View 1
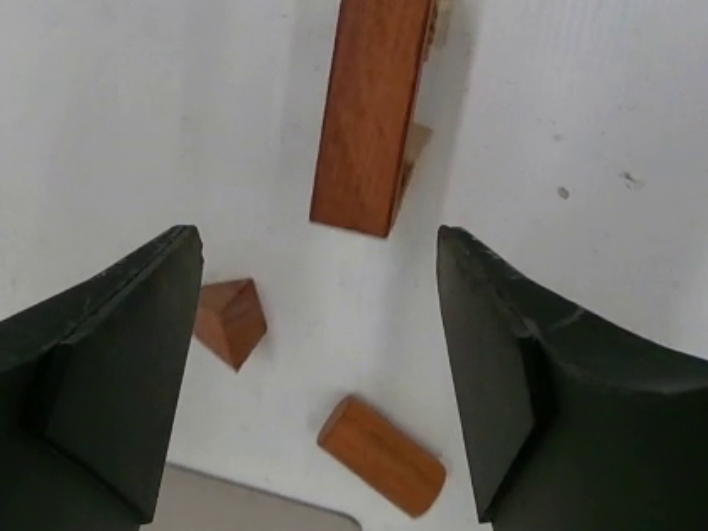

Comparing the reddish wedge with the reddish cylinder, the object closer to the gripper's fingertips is the reddish wedge.
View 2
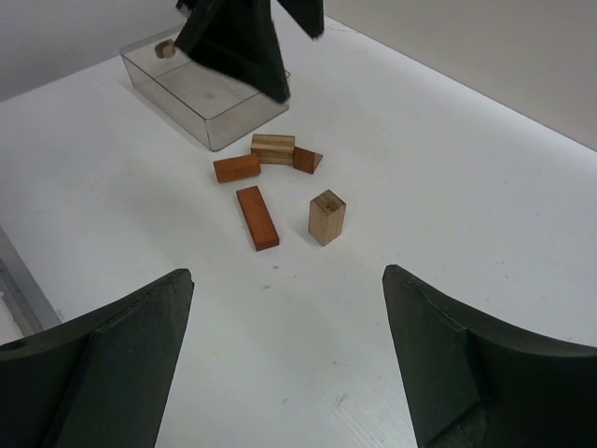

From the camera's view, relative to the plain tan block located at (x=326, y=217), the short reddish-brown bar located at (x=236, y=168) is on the left.
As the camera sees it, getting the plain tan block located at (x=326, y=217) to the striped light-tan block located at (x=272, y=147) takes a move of 2.6 inches left, 3.8 inches up and 3.9 inches forward.
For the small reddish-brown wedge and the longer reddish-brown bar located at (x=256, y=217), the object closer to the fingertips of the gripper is the longer reddish-brown bar.
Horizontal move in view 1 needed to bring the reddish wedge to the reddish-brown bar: right.
